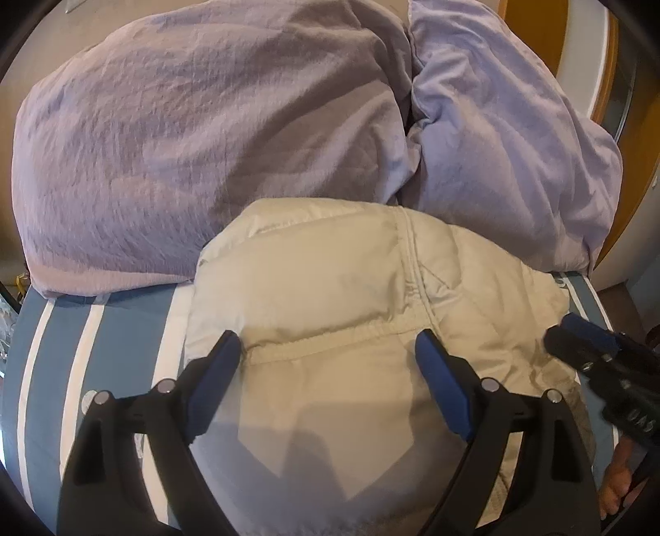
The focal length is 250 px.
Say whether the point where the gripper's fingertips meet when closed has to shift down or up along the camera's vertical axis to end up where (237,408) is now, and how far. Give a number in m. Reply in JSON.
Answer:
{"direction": "down", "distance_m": 0.031}

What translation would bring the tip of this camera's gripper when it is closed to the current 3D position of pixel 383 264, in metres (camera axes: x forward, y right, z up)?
(0.001, 0.029, 0.037)

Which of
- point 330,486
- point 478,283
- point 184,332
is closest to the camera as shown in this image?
point 330,486

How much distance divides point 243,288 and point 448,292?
111 mm

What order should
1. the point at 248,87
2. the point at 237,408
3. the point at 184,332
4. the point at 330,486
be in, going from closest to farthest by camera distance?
1. the point at 330,486
2. the point at 237,408
3. the point at 248,87
4. the point at 184,332

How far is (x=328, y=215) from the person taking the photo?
6.11 inches

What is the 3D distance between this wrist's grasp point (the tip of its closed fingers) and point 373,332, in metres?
0.025

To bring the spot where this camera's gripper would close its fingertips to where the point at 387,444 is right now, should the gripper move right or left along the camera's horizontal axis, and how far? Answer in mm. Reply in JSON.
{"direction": "right", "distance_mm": 26}

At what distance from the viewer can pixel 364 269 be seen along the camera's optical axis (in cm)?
12.8

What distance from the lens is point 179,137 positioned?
6.49 inches

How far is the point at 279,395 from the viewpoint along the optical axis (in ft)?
0.340

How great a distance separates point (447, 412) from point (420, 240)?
0.100 m

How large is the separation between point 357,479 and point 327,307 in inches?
3.29

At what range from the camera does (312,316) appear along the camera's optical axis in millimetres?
120

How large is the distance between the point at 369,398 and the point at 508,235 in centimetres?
28.9

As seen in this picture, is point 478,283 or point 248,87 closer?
point 478,283

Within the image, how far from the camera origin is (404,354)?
0.372ft

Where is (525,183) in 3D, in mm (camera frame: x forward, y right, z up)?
(225, 238, 104)

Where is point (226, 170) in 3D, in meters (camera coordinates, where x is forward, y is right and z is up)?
(0.187, -0.085, 0.082)

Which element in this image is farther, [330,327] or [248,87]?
[248,87]

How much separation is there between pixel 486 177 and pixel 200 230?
300 millimetres

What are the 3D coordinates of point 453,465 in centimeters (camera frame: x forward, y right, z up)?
(7.9, 5.7, -9.0)

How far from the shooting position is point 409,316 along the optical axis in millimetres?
125

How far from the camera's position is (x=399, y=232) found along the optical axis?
0.146 meters

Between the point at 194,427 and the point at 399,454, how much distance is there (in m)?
0.083

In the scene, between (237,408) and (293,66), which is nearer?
(237,408)

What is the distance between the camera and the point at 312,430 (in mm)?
93
